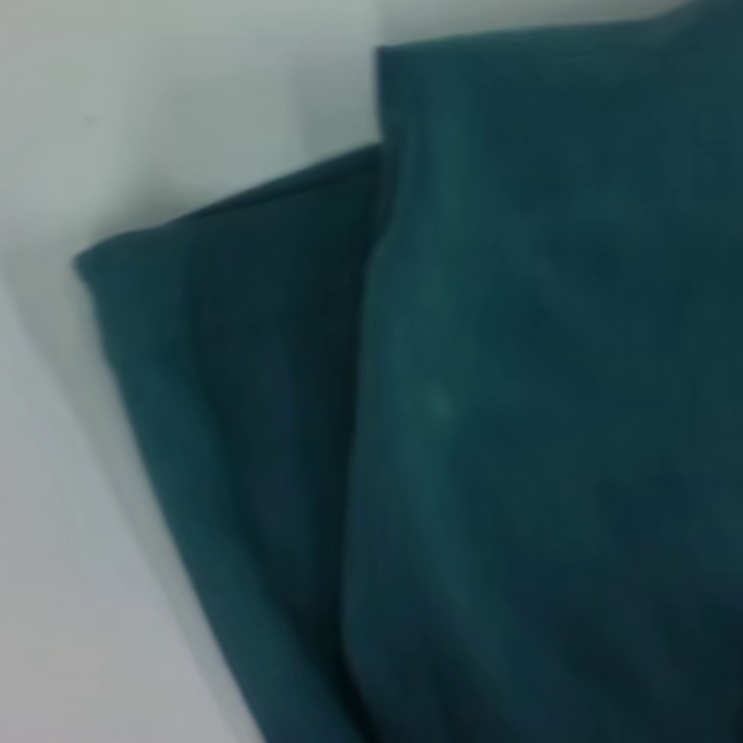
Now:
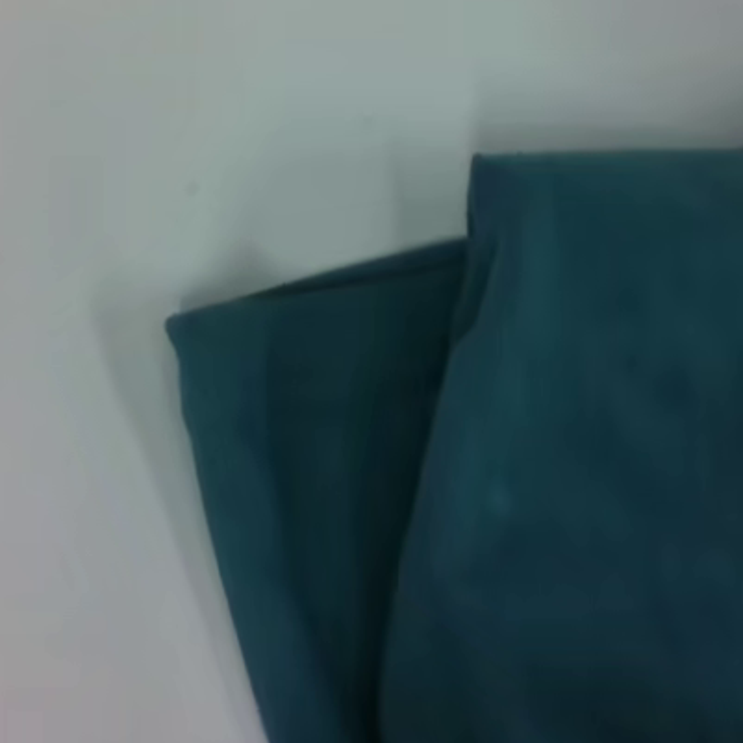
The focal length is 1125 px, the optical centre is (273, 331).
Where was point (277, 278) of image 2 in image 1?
[186, 206]
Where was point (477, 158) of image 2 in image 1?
[381, 51]
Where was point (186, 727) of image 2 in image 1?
[138, 676]
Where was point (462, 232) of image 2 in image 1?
[374, 137]
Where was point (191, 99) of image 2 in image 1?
[77, 29]
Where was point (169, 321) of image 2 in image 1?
[79, 258]
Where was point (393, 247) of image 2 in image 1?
[305, 162]
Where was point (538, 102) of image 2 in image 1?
[440, 0]
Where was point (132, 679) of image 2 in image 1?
[76, 633]
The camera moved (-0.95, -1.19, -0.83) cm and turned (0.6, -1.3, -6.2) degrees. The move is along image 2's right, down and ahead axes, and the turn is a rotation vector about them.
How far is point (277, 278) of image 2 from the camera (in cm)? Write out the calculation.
Same point in image 1: (186, 206)
Lens distortion: small
Without the rotation = (186, 206) rotated by (-0.6, 1.3, 6.2) degrees = (225, 211)
Disparity in y = 211 - 278 = -67 px
Pixels from centre = 211 - 331 = -120 px
Depth = (focal length * move down - pixels from centre * move ahead) / disparity = (1125 * (-1.19) - (-120) * (-0.83)) / (-67) = (-1338.75 - 99.6) / (-67) = -1438.35 / (-67) = 21.5 cm
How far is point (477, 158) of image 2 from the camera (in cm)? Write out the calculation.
Same point in image 1: (381, 51)
Lens distortion: small
Without the rotation = (381, 51) rotated by (-0.6, 1.3, 6.2) degrees = (435, 77)
Disparity in y = 77 - 158 = -81 px
Pixels from centre = 77 - 331 = -254 px
Depth = (focal length * move down - pixels from centre * move ahead) / disparity = (1125 * (-1.19) - (-254) * (-0.83)) / (-81) = (-1338.75 - 210.82) / (-81) = -1549.57 / (-81) = 19.1 cm
